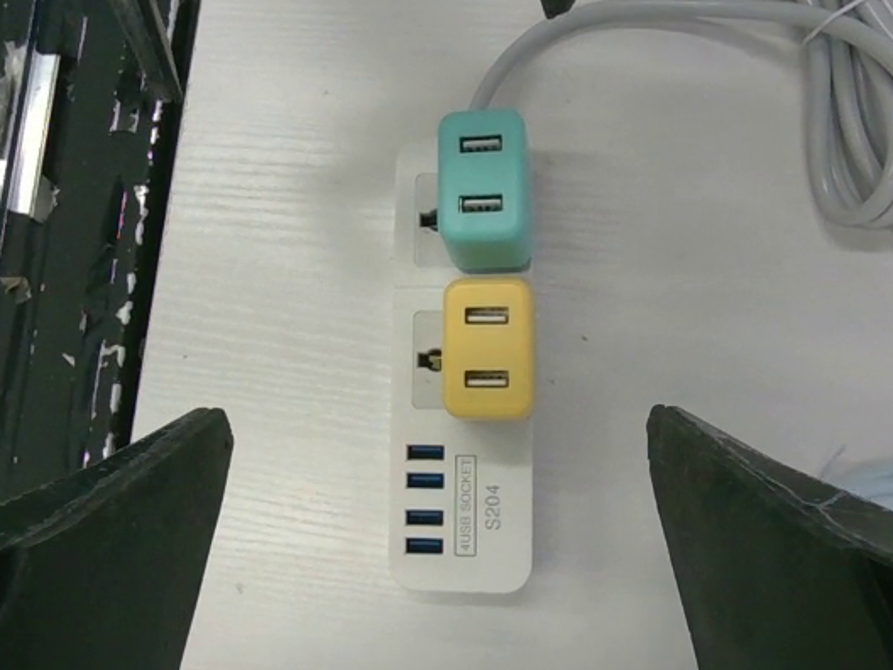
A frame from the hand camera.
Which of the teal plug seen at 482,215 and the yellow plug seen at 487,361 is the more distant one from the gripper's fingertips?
teal plug
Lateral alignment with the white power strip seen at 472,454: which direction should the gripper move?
right
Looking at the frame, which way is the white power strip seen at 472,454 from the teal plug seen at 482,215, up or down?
down
